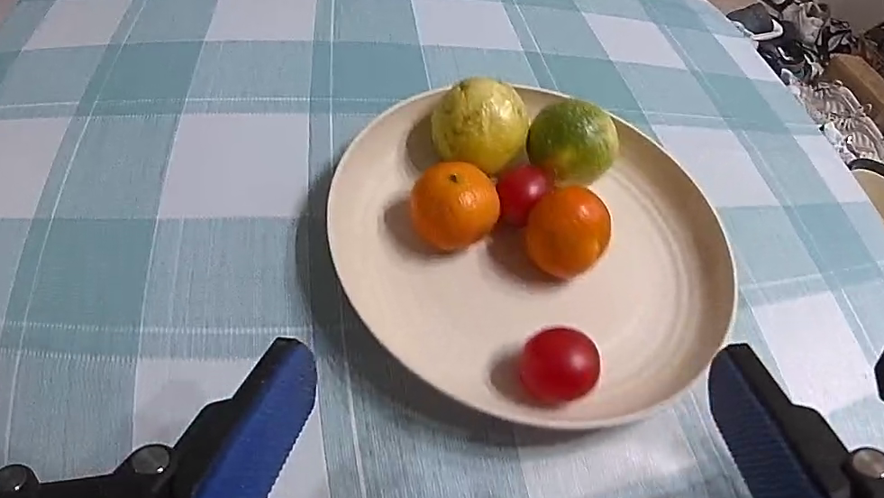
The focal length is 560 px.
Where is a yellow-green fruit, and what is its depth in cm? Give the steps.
Pixel: (479, 118)
Opposite edges: (432, 109), (526, 137)
Span in pixels = sqrt((526 - 432)^2 + (137 - 109)^2) = 98 px
True span ≈ 5.7 cm
Depth = focal length * true span / span in pixels = 560 * 5.7 / 98 = 32.6 cm
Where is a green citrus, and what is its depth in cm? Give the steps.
Pixel: (572, 142)
Opposite edges: (539, 113), (608, 169)
Span in pixels = sqrt((608 - 539)^2 + (169 - 113)^2) = 89 px
True span ≈ 5.3 cm
Depth = focal length * true span / span in pixels = 560 * 5.3 / 89 = 33.3 cm
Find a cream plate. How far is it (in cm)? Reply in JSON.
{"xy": [642, 313], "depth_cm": 30.2}
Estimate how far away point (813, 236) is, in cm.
40.0
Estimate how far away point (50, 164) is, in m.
0.26
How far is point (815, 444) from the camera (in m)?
0.08
